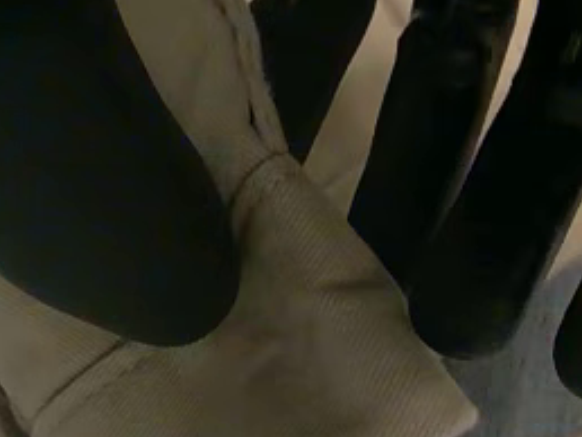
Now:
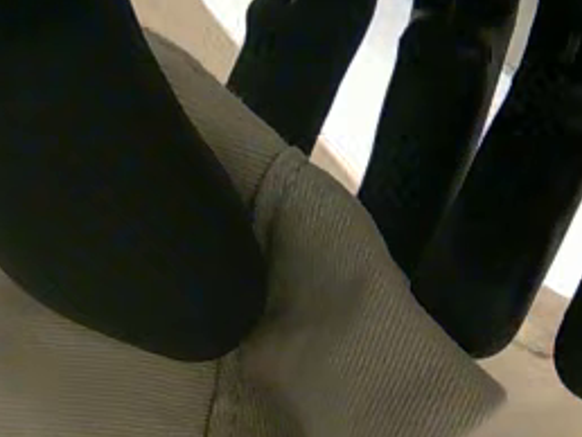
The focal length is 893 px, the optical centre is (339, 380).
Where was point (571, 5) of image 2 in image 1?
on the gripper
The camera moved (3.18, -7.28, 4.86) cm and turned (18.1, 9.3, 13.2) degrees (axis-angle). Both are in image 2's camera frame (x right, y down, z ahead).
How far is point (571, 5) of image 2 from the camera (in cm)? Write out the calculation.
In image 1: it moves with the camera, so can't triangulate
Depth by eye ~ 11.8 cm
